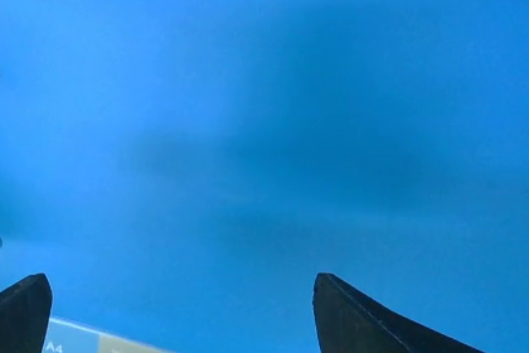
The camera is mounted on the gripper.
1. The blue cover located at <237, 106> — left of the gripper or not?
No
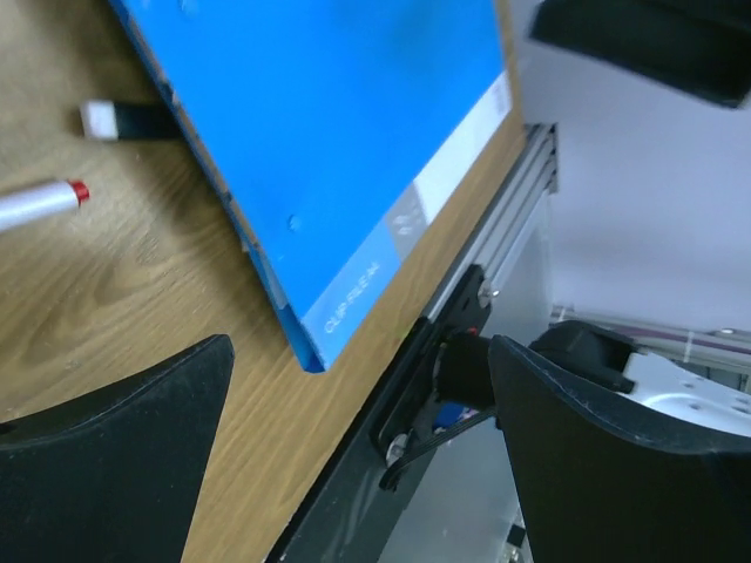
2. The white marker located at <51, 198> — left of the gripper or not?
Yes
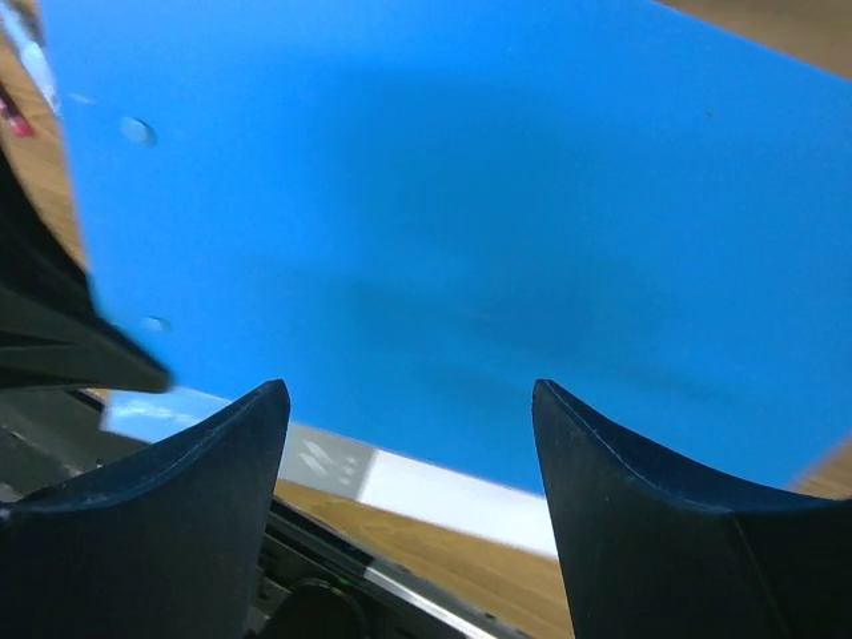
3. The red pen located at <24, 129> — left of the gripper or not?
Yes
